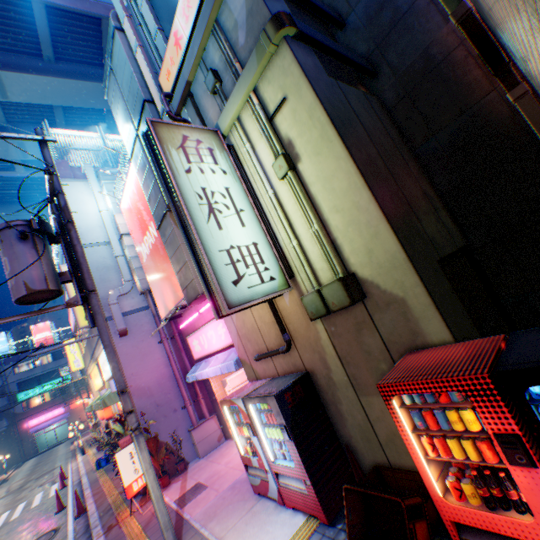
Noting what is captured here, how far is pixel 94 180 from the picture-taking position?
37.4 ft

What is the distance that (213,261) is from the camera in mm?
3959

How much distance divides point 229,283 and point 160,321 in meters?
7.59

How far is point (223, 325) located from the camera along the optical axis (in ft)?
26.7

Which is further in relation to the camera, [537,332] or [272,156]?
[272,156]

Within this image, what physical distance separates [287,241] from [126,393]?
458 cm

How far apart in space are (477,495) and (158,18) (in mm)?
10378

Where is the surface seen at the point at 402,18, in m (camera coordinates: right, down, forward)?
(2.47, -4.72, 5.05)

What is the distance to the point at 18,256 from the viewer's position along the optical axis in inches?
210

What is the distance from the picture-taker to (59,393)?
4619 centimetres

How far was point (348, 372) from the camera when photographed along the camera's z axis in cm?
446

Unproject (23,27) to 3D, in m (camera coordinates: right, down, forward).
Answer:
(-14.58, -14.33, 15.95)

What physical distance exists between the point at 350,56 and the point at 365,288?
14.1 ft

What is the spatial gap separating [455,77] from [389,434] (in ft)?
19.8

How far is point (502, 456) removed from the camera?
226 centimetres

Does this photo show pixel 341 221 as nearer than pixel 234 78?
Yes

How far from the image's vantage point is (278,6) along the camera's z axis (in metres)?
4.51

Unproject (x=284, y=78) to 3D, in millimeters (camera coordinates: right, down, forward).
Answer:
(230, -2972, 4199)

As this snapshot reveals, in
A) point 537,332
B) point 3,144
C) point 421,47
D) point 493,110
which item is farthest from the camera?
point 3,144

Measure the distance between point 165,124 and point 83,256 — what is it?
3737mm

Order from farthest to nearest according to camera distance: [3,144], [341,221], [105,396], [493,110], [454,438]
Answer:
[3,144], [105,396], [493,110], [341,221], [454,438]

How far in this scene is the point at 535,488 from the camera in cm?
214

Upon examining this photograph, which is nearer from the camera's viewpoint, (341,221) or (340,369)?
(341,221)
